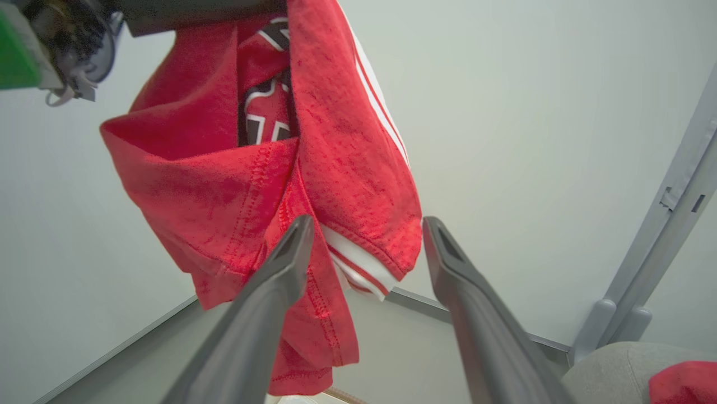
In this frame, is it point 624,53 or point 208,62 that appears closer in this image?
point 208,62

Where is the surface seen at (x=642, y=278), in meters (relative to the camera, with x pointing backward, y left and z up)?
(-0.561, -0.611, -0.121)

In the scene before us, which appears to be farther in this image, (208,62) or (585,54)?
(585,54)

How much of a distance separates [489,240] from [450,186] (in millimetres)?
165

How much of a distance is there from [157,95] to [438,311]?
875 millimetres

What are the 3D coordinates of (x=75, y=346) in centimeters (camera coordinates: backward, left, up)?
(-50.3, 56.1, -24.6)

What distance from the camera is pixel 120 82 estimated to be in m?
0.476

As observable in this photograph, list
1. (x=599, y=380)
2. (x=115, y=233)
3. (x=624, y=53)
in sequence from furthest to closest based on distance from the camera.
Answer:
(x=115, y=233) → (x=624, y=53) → (x=599, y=380)

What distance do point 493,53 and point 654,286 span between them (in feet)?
1.972

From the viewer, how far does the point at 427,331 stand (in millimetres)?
811

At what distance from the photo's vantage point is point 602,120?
501 mm

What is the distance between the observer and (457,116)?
1.990 feet

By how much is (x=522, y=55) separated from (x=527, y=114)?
11.1 cm

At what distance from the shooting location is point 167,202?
12.8cm

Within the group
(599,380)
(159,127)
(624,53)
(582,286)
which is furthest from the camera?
(582,286)

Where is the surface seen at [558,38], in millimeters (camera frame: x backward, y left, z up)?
(-480, -363, 335)

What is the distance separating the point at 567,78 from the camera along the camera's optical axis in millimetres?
500

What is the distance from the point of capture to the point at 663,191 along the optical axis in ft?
1.631

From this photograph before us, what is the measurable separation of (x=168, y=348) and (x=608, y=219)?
1.087 m

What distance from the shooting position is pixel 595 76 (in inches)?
18.96

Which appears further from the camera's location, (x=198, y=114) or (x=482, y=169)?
(x=482, y=169)

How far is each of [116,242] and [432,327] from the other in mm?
822

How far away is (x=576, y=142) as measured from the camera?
1.745ft
